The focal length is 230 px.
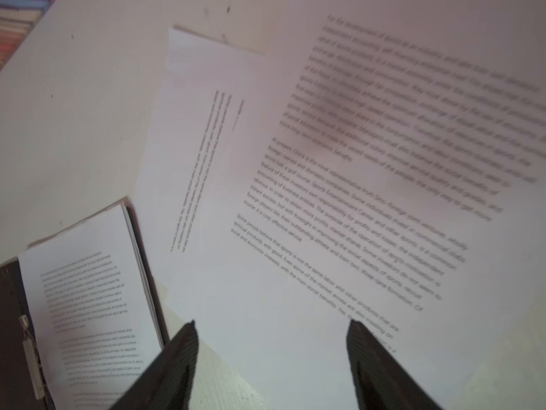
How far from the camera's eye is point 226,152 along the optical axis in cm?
19.0

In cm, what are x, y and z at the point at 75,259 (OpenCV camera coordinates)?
(-23.9, 6.1, 27.4)

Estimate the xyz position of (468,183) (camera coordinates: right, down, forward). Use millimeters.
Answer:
(113, -12, 134)

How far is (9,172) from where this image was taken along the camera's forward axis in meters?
0.322

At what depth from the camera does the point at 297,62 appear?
0.165 m

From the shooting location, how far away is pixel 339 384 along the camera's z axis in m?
0.169

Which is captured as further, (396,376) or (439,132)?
(439,132)

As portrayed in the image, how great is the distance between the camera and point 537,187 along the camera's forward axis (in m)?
0.123

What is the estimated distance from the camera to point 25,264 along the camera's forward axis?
1.022 ft

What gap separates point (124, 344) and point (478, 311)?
1.049ft

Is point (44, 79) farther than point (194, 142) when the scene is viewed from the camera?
Yes

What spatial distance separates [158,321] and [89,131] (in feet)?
0.684

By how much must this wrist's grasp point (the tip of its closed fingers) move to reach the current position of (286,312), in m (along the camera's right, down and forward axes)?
(0.012, 0.028, 0.086)

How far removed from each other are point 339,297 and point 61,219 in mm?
337

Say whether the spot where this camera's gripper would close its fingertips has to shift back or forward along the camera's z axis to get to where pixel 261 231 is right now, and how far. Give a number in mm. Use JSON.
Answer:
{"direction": "forward", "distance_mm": 89}

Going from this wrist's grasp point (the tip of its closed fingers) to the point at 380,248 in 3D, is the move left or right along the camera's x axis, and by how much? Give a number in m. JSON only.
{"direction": "right", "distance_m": 0.073}

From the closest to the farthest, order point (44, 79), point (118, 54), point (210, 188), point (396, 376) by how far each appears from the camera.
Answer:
point (396, 376) → point (210, 188) → point (118, 54) → point (44, 79)

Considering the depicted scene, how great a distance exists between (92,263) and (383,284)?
11.88 inches

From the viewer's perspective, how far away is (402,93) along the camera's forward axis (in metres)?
0.142

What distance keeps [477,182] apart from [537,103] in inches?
1.75

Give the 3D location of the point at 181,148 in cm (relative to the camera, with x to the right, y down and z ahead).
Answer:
(-8.4, -4.8, 20.7)

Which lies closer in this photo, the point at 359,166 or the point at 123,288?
the point at 359,166

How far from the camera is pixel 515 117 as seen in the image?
0.125 meters

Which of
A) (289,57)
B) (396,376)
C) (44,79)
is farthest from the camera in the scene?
(44,79)

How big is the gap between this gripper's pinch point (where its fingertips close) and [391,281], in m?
0.099

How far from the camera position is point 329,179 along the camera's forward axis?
16.2 centimetres

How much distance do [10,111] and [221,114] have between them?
0.345 meters
